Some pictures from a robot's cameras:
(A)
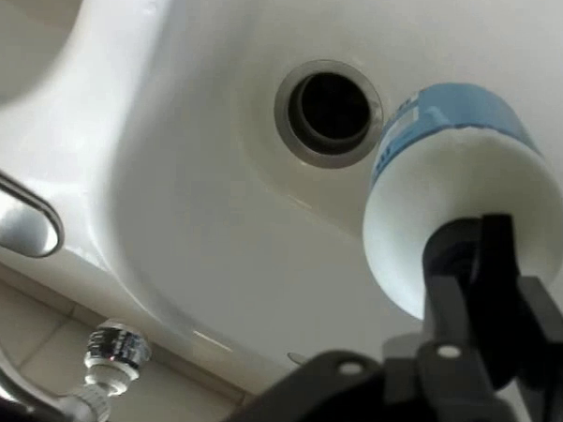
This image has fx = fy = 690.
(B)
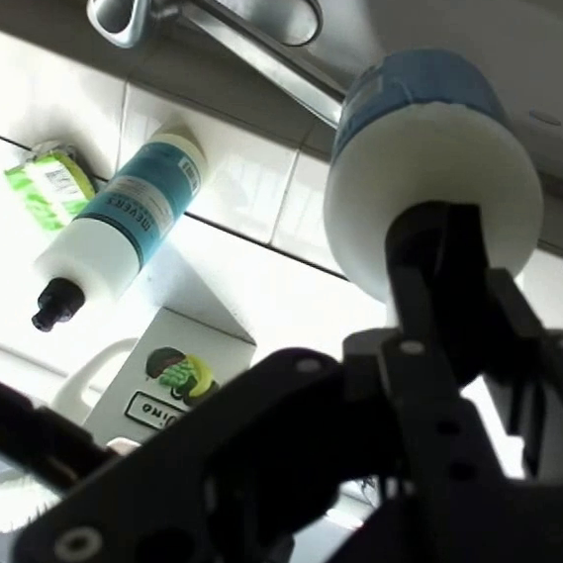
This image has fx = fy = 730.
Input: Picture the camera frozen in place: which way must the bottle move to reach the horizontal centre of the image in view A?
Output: left
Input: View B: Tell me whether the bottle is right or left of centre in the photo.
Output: left
